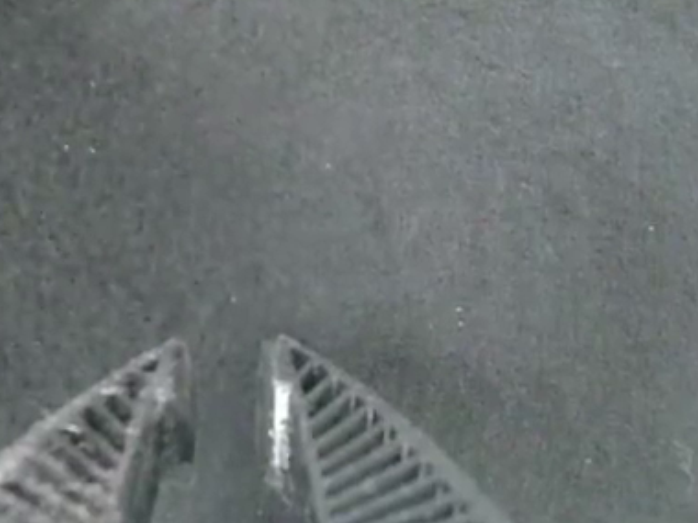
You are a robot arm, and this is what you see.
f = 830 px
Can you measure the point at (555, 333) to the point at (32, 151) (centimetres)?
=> Approximately 11.6 cm.
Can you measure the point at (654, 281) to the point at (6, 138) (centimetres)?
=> Approximately 14.4 cm.
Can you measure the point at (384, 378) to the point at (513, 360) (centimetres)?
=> Approximately 2.9 cm.
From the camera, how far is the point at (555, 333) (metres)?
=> Depth: 0.187 m.
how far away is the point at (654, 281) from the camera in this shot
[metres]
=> Roughly 0.197 m.
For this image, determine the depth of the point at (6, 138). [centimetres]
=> The camera is 15.9 cm from the point at (6, 138).
